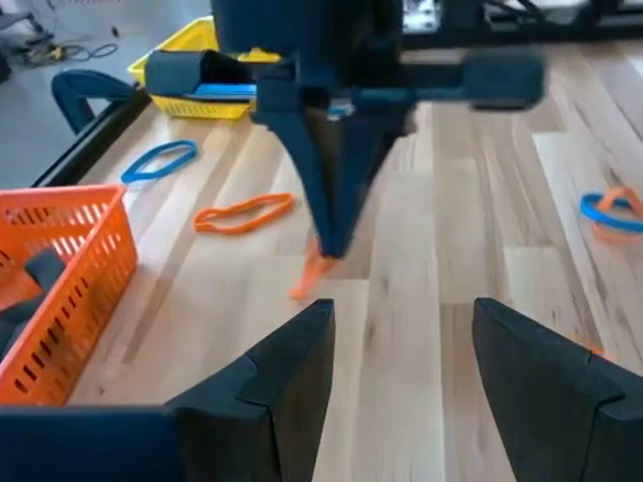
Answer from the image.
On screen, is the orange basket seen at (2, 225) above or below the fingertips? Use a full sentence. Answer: The orange basket seen at (2, 225) appears above the fingertips in the photo.
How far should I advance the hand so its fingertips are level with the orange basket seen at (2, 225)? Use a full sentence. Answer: The gripper's remaining advance to be level with the orange basket seen at (2, 225) is 0.19 metres.
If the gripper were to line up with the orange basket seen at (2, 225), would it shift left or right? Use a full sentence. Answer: Horizontally, the orange basket seen at (2, 225) is offset from the gripper to the left.
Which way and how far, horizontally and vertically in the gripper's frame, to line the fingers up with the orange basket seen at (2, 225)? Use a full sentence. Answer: To line the gripper up with the orange basket seen at (2, 225) in its own frame, it should move 0.26 metres to the left and 0.03 metres down.
